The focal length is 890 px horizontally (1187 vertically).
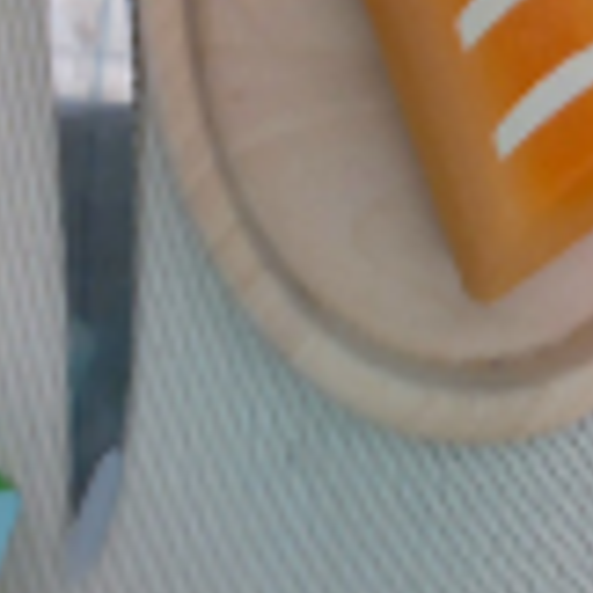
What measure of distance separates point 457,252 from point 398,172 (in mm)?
20

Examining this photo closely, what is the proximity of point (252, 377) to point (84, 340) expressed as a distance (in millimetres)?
34

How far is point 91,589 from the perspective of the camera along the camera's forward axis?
0.202 m

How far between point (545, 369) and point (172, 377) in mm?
77

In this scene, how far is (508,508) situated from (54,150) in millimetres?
108

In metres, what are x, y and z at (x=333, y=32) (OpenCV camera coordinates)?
(0.007, -0.035, 0.160)

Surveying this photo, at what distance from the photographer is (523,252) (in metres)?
0.144

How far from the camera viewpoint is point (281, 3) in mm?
159

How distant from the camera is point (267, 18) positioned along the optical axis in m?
0.160

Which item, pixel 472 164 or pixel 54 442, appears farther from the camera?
pixel 54 442

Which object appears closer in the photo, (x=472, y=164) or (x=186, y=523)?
(x=472, y=164)

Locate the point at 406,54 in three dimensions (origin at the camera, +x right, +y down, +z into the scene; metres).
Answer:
(0.017, -0.028, 0.141)

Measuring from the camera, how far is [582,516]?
187 millimetres

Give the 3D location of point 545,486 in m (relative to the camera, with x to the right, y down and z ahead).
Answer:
(0.053, 0.030, 0.186)

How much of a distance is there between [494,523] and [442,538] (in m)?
0.011

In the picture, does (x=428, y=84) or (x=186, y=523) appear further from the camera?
(x=186, y=523)

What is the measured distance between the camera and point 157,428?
0.636 ft

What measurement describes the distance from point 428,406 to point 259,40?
5.9cm

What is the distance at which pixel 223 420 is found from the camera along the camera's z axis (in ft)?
0.630

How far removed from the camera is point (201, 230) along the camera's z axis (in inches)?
6.49

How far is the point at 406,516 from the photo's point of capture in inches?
7.56
